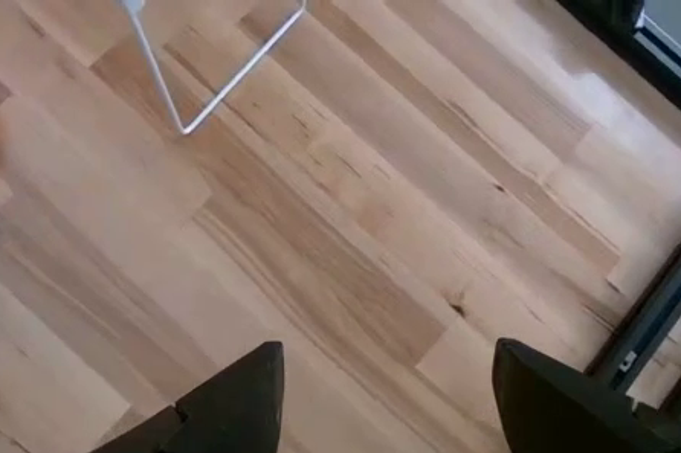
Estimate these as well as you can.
**If the camera panned right, would the tray leg at pixel (x=226, y=90)'s distance from the centre of the view grow?**
yes

**If this photo were flipped top-to-bottom, on which side would the tray leg at pixel (x=226, y=90) appear, right or left?**
left

